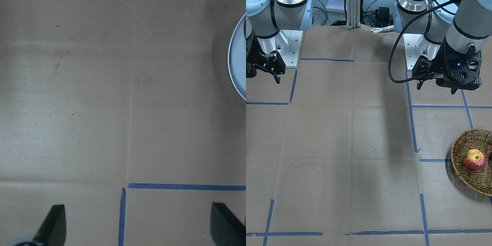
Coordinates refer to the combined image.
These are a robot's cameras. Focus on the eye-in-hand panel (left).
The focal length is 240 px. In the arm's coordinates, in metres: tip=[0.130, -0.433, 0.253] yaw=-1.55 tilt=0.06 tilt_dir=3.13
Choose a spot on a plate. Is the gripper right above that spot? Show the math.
Plate: pixel (238, 56)
Spot straight below the gripper: (127, 134)
Gap right in the image ≈ 0.179 m
Gap up in the image ≈ 0.127 m
Image right, in the arm's axes = (cos(yaw), sin(yaw)) = (cos(-1.55), sin(-1.55)) = (0.021, -1.000)
Image up, in the arm's axes = (-sin(yaw), cos(yaw)) = (1.000, 0.021)
Move = gap right · image right + gap up · image up = 0.179 · (0.021, -1.000) + 0.127 · (1.000, 0.021) = (0.131, -0.176) m
Target = tip + move = (0.130, -0.433) + (0.131, -0.176) = (0.261, -0.609) m
Distance to move = √(0.131² + (-0.176)²) = 0.219 m
Lined up (within 0.02 m)? 0.219 ≥ 0.02, so no
